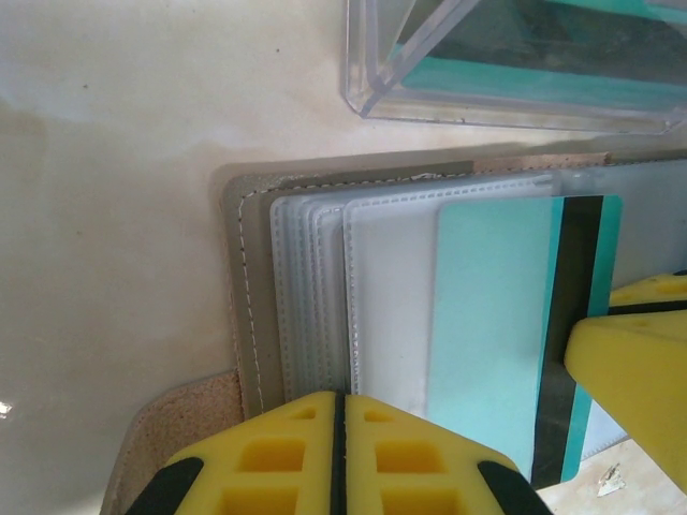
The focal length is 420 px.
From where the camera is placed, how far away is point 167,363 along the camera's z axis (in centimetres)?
8.6

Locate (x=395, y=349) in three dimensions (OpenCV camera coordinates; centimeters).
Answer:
(1.3, 1.9, 9.3)

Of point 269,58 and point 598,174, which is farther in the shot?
point 598,174

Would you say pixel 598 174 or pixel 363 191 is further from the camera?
pixel 598 174

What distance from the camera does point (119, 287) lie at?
0.079 m

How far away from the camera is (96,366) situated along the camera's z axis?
0.081 metres

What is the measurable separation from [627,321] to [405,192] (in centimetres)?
6.5

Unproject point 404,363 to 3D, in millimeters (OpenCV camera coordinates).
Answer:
(15, 23, 95)

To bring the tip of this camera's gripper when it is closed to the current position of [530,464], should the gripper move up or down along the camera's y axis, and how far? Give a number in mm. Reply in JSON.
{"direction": "down", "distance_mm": 24}

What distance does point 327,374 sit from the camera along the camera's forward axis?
3.52 inches

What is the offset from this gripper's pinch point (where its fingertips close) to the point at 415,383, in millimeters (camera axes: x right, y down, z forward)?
(18, -6, 4)

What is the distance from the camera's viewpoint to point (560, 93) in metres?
0.104

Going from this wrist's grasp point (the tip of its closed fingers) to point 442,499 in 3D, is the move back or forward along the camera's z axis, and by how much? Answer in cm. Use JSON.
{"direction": "back", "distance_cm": 3.5}

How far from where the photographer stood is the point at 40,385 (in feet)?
0.257

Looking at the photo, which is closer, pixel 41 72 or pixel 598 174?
pixel 41 72

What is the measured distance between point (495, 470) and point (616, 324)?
0.062 m

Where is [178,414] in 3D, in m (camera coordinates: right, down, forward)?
(-0.033, 0.032, 0.088)

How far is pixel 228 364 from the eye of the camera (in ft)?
0.300

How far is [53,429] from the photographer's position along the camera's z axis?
8.1 centimetres

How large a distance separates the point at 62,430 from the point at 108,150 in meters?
0.055

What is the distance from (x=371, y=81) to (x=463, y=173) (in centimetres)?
3.2

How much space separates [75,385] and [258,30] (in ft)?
0.249

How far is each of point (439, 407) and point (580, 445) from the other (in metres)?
0.058

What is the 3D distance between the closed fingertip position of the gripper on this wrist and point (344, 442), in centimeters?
2.2

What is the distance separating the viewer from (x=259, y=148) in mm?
83
